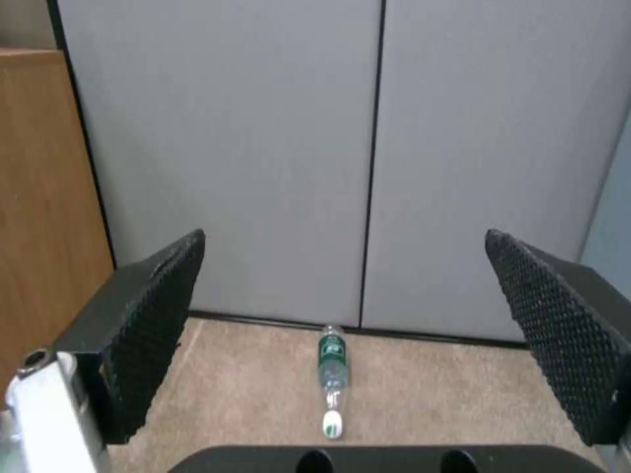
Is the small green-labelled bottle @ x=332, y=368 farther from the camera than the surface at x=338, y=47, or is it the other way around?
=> small green-labelled bottle @ x=332, y=368
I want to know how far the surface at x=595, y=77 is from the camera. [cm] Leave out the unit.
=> 48.8
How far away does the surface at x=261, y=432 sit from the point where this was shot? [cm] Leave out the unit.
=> 54.4
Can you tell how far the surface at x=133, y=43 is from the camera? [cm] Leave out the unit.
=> 55.0
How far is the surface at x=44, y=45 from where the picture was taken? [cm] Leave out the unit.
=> 57.6
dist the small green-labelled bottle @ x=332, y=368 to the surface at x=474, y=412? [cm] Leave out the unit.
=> 26.1
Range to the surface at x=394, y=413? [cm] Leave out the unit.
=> 57.0
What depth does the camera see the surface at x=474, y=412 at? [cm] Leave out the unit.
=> 57.1
